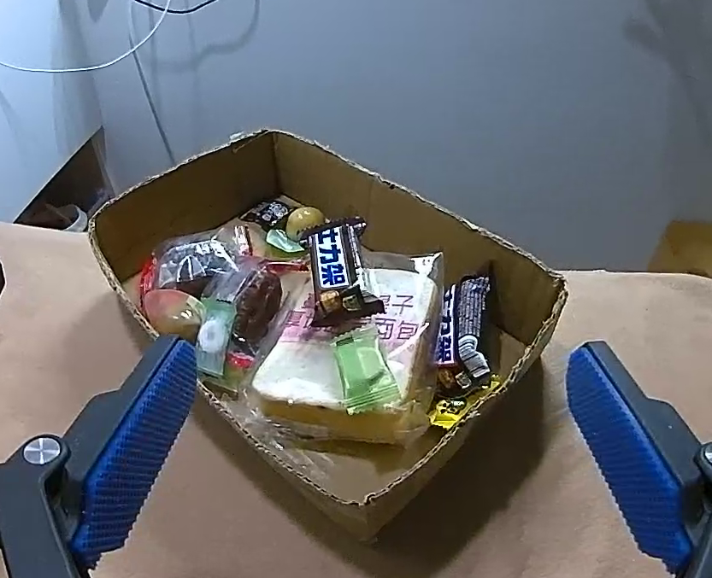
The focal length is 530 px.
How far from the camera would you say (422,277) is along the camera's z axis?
0.291m

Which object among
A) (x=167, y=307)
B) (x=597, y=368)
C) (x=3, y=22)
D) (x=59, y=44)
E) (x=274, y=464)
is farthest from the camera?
(x=59, y=44)

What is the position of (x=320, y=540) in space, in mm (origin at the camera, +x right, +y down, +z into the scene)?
(-18, 126, 240)

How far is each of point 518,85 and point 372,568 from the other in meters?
0.616

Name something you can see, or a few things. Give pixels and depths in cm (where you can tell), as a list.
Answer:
- open cardboard box [533, 338]
- wrapped bread slice [301, 370]: 26.7 cm

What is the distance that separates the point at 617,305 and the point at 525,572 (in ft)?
0.639

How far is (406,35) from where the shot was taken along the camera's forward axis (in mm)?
621

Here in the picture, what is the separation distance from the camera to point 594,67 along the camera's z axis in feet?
1.985

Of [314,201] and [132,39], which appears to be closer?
[314,201]

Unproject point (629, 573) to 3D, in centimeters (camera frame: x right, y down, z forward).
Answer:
(13.2, 15.0, 21.1)

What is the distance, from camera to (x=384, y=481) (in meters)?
0.256

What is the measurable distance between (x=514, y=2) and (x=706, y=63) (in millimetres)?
296

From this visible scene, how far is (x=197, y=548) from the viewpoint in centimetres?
23.5

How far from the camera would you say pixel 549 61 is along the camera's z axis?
61.1 centimetres

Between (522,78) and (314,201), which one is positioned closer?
(314,201)

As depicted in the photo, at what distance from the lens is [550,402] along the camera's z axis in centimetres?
28.8

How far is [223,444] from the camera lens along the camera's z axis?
279 millimetres

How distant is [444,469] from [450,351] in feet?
0.210
